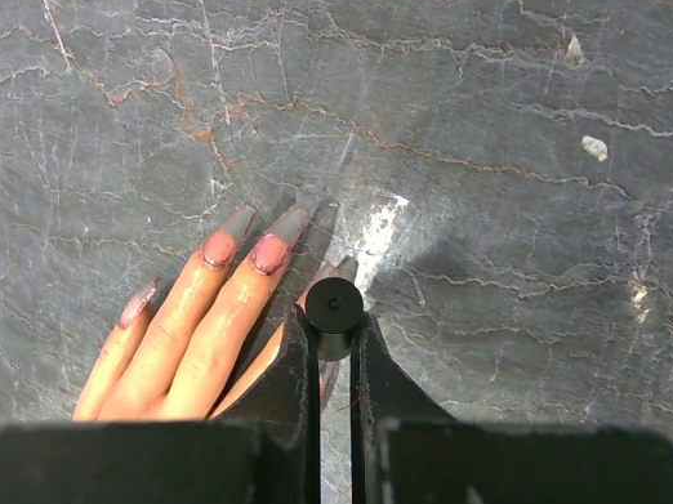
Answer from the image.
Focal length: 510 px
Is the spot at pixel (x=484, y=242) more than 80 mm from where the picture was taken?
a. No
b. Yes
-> b.
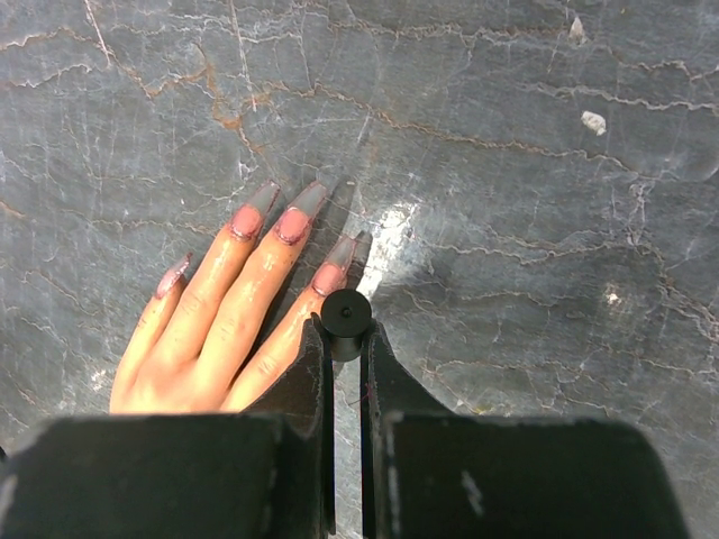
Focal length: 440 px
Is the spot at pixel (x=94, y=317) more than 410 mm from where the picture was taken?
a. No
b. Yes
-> a.
